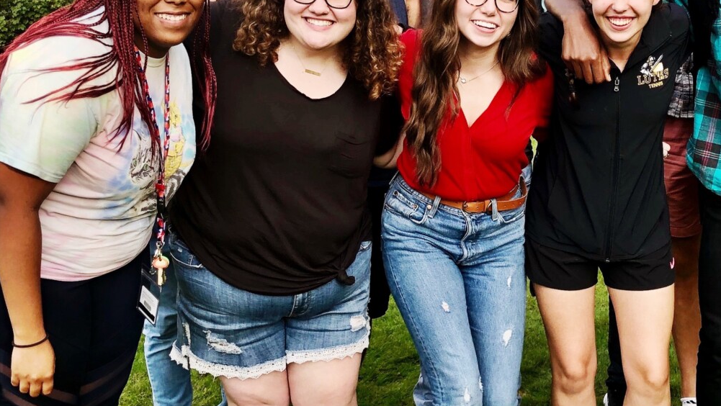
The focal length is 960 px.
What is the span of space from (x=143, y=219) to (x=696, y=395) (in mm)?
1923

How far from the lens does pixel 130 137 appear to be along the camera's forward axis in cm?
254

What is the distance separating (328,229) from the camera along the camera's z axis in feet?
9.62

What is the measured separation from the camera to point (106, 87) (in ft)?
7.96

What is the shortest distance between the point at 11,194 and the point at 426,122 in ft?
3.96

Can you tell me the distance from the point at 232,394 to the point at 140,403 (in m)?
1.67

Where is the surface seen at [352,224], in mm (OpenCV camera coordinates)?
(-20, 66, 3006)

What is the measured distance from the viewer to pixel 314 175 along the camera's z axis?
289 cm

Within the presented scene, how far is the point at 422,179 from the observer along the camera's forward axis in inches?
119

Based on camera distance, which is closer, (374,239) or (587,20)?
(587,20)

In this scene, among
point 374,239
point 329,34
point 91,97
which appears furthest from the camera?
point 374,239

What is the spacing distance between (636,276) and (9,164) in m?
1.85

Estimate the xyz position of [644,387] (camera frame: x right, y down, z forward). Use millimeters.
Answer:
(929, 606, 3097)

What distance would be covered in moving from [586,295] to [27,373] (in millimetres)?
1661

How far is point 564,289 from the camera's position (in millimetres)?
3088

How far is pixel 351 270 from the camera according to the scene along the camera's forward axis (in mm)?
3085

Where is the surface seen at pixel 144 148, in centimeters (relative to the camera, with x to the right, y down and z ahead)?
(-55, -14, 258)

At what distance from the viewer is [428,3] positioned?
3.76m

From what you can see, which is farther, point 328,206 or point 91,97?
point 328,206

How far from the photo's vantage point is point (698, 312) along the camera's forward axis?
379cm

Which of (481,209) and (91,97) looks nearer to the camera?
(91,97)

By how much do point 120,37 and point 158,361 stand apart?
1689mm

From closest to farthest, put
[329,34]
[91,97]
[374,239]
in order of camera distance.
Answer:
[91,97], [329,34], [374,239]
